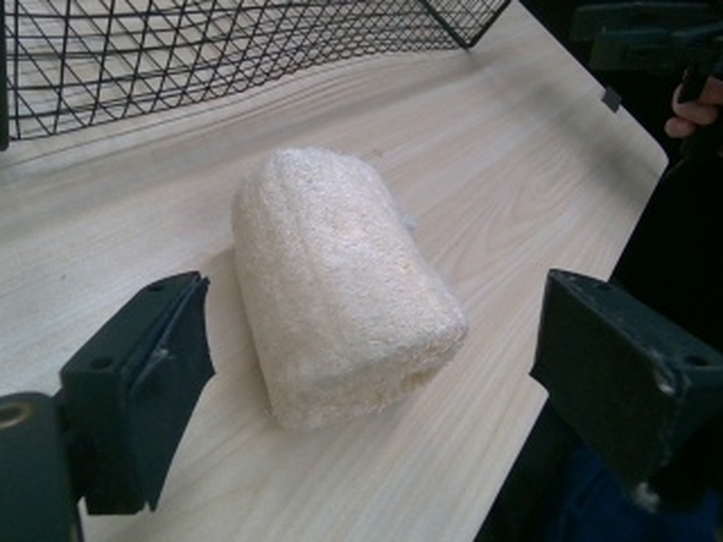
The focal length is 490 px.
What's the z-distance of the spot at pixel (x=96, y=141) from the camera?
18.3cm
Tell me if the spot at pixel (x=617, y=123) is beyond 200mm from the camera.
Yep
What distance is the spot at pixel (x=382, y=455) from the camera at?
18.3cm
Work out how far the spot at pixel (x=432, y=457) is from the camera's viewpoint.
19.4cm
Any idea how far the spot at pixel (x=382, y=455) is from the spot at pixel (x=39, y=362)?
12.0cm
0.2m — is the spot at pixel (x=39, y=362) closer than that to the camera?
Yep
